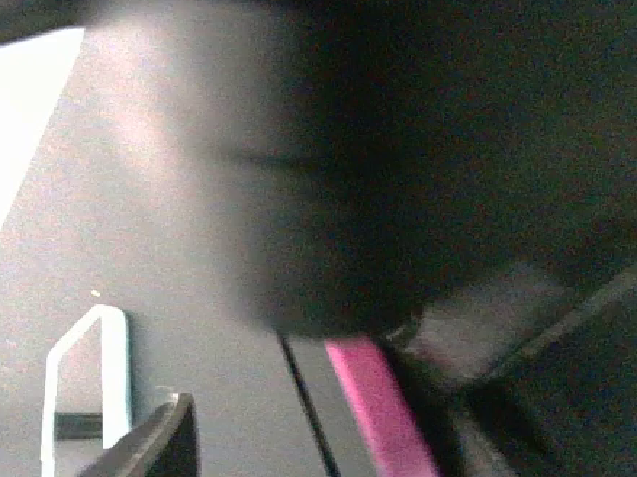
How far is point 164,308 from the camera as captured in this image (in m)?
0.275

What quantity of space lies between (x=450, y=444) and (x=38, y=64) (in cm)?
54.6

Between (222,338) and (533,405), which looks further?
(222,338)

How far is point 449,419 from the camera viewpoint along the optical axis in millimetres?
88

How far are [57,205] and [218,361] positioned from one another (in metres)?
0.282

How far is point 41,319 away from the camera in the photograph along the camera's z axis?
0.412 metres

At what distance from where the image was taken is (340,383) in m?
0.179

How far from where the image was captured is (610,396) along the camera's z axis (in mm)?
121

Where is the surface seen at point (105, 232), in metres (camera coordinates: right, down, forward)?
(-0.134, -0.004, 0.356)

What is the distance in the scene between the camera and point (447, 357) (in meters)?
0.083

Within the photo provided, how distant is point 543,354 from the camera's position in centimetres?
13.4

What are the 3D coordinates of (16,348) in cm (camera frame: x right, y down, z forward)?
(-23.6, 8.6, 44.1)

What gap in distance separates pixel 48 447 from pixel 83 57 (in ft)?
1.066

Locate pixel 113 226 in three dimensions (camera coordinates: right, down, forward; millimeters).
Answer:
(-126, -7, 348)

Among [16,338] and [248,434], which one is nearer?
[248,434]

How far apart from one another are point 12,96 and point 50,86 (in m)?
0.035

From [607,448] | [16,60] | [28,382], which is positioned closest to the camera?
[607,448]

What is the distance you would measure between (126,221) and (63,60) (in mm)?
274

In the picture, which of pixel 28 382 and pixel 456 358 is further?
pixel 28 382

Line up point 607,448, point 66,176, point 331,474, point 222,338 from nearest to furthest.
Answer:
1. point 607,448
2. point 331,474
3. point 222,338
4. point 66,176

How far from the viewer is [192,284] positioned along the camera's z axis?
26.2cm

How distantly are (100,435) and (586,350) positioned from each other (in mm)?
231

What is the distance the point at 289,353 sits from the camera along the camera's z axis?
0.201 meters
